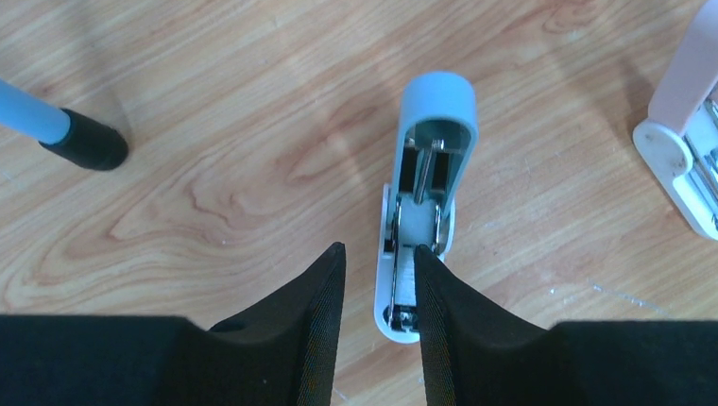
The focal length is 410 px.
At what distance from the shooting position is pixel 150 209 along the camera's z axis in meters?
0.182

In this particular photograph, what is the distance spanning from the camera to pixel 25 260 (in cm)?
18.6

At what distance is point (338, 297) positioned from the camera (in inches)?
4.69

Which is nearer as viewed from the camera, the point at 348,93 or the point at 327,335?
the point at 327,335

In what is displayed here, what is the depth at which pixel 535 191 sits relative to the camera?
0.172m

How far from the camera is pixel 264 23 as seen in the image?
175mm

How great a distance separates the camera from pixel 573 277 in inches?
6.81

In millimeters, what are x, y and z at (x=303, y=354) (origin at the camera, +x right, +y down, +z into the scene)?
(-9, 26, 69)

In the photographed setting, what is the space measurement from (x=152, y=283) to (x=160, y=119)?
0.072 metres

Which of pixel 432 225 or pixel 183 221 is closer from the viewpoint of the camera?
pixel 432 225

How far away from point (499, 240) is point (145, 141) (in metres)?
0.159

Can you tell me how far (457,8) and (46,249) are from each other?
8.17 inches

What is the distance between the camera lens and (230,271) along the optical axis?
0.595ft

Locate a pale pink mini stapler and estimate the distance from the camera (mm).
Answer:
(702,74), 118 mm

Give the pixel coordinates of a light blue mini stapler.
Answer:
(435, 112)

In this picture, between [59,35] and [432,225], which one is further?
[59,35]

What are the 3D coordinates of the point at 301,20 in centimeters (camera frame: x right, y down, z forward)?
(-2.4, -7.8, 17.4)

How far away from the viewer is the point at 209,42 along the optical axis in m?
0.177

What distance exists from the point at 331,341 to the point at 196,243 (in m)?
0.102
